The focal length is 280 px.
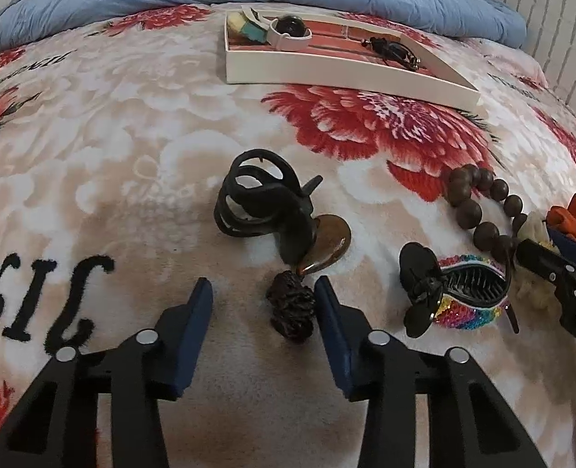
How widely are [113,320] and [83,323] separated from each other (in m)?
0.017

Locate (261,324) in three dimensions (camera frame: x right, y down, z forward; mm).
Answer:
(-11, 39, 116)

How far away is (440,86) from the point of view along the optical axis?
0.871 ft

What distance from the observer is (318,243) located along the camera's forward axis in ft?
0.460

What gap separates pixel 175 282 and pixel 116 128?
0.476ft

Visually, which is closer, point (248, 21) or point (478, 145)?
point (478, 145)

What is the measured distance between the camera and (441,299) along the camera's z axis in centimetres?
10.9

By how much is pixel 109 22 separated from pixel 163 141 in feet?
2.107

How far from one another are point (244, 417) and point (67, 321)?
9.1 cm

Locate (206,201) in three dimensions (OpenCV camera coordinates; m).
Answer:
(-0.045, -0.018, 0.151)

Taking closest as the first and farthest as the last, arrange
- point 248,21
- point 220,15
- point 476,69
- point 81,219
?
1. point 81,219
2. point 248,21
3. point 220,15
4. point 476,69

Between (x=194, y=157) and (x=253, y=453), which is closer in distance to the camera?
(x=253, y=453)

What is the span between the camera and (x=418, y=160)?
0.205m

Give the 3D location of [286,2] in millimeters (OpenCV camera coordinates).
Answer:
(14, -633, 584)

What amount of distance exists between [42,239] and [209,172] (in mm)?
113

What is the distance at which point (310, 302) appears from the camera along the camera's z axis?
0.382 ft

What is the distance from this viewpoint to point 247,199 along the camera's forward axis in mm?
121

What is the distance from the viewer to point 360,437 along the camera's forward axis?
9.1cm

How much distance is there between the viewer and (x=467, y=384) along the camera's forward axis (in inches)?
2.29

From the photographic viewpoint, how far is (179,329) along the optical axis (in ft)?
0.266

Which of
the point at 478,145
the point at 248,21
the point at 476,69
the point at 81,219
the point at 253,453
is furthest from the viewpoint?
the point at 476,69

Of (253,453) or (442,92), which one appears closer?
(253,453)

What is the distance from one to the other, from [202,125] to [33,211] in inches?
5.41
